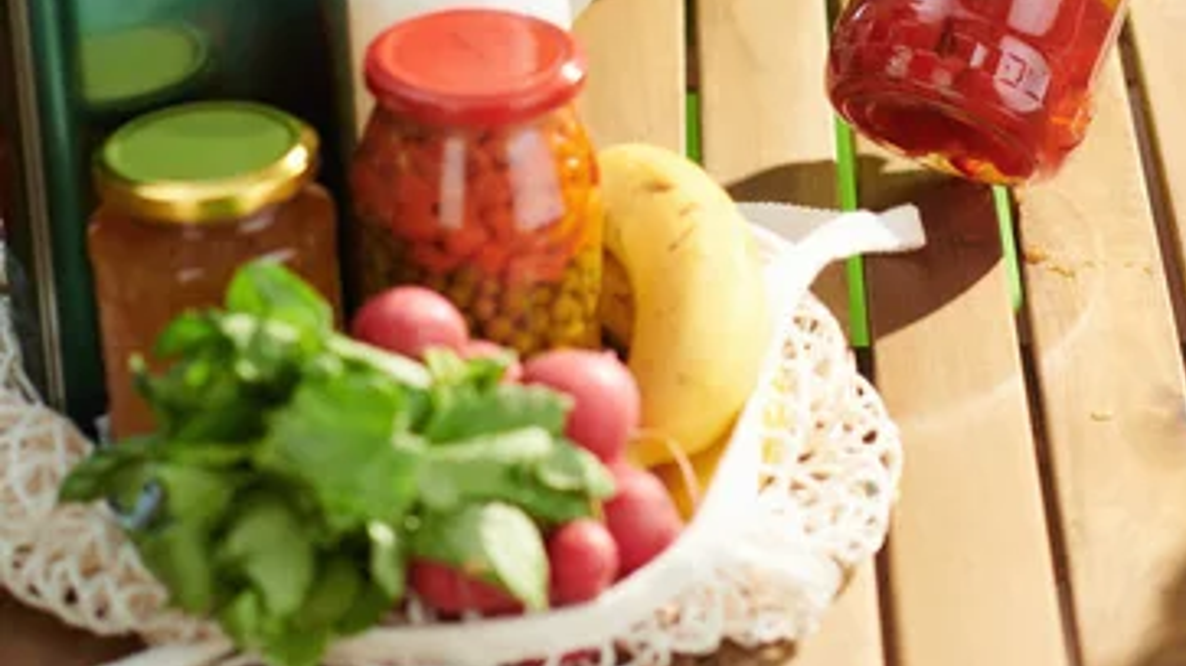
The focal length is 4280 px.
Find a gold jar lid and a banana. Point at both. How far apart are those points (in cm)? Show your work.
Gold jar lid: at (204, 161), depth ≈ 129.3 cm
Banana: at (681, 295), depth ≈ 136.8 cm
Offset across the image ≈ 15.3 cm
Depth offset = 136.8 - 129.3 = 7.5 cm
Total distance = sqrt(offset across the image^2 + depth offset^2) = sqrt(15.3^2 + 7.5^2) = 17.0 cm
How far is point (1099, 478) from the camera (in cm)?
139.7
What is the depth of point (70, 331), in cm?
134.5
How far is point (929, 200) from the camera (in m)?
1.555
